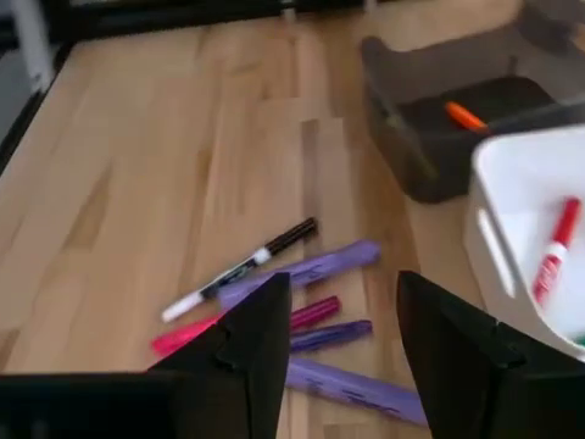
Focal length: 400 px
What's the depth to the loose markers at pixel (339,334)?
10.4 inches

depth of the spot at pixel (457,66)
14.7 inches

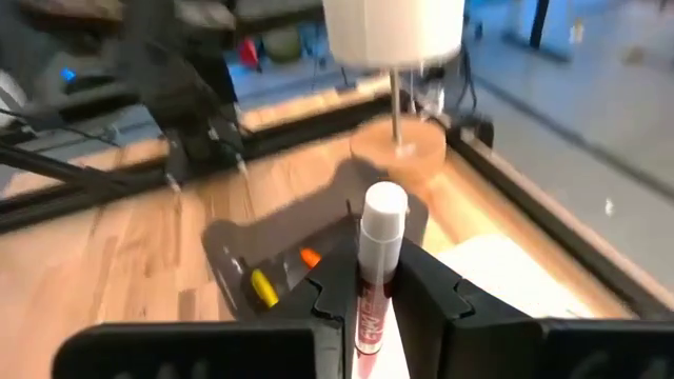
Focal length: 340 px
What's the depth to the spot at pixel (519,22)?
128.2 inches

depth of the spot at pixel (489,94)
94.3 inches

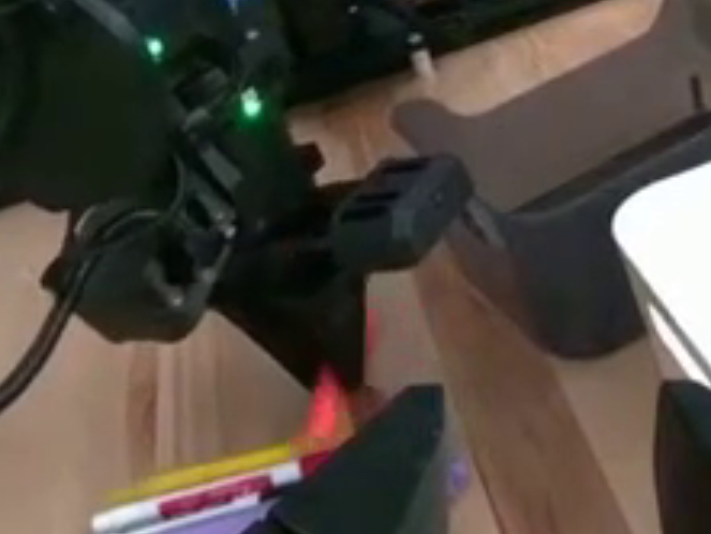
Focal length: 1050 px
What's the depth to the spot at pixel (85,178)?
12.9 inches

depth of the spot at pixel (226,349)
20.3 inches

